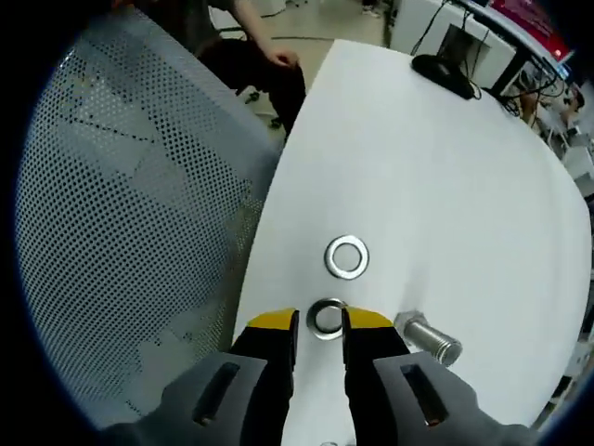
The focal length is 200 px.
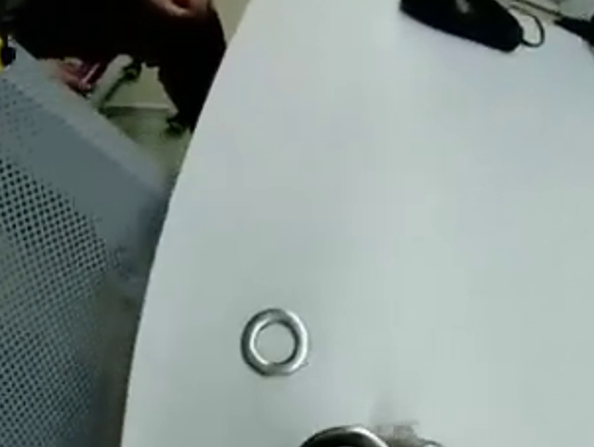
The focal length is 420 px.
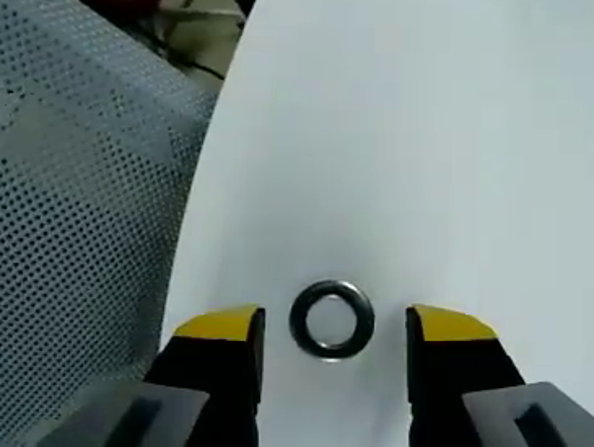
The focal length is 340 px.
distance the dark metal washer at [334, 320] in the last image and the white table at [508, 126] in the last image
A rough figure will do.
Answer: Around 13 centimetres
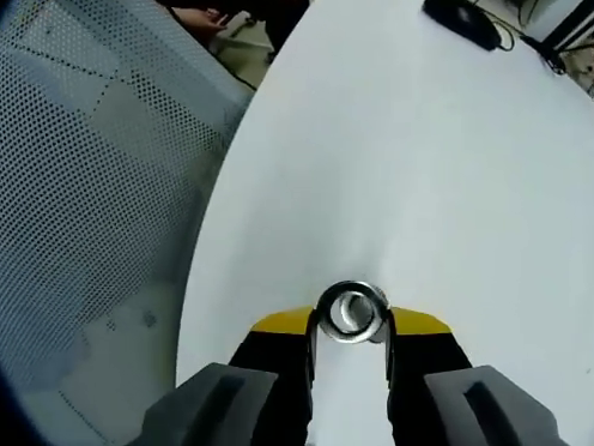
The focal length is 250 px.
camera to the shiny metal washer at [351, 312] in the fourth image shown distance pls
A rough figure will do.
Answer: Around 13 centimetres
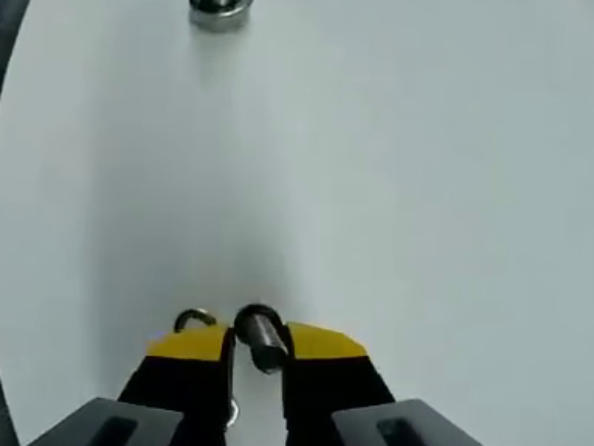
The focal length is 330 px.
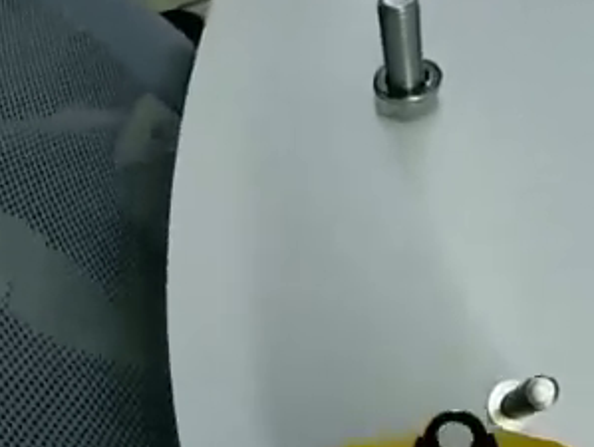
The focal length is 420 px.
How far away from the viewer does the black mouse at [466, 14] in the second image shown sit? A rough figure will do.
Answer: Around 32 centimetres
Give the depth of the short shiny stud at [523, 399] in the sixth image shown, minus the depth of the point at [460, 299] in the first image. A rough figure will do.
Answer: -5 centimetres
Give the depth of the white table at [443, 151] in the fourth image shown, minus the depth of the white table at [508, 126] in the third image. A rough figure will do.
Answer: 5 centimetres
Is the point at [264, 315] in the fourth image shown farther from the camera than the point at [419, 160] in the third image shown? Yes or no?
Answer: Yes
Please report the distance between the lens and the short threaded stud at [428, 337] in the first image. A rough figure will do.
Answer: Around 10 centimetres
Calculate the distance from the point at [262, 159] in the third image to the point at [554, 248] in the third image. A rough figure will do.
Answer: Around 16 centimetres
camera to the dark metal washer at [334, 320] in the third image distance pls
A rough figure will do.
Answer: Around 15 centimetres
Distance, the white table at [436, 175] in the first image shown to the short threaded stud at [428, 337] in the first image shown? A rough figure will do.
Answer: Around 15 centimetres
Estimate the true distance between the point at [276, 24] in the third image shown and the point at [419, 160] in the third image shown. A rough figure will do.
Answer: Around 11 centimetres
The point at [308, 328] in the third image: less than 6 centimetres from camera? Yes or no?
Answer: No
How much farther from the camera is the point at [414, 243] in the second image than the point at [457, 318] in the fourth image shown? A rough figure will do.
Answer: 6 centimetres
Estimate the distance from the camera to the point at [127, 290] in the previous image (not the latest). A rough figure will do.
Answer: Around 14 centimetres
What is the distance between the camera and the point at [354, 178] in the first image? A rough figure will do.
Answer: Around 17 centimetres
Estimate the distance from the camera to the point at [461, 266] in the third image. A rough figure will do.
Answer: Around 15 centimetres
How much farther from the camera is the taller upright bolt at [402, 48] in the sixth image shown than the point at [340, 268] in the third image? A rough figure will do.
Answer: 4 centimetres
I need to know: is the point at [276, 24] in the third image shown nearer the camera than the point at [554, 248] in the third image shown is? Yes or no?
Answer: No
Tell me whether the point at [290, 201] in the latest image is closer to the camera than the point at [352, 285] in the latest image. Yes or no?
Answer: No
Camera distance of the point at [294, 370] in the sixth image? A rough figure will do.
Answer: Around 18 centimetres
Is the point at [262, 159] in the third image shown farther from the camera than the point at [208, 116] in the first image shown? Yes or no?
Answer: Yes
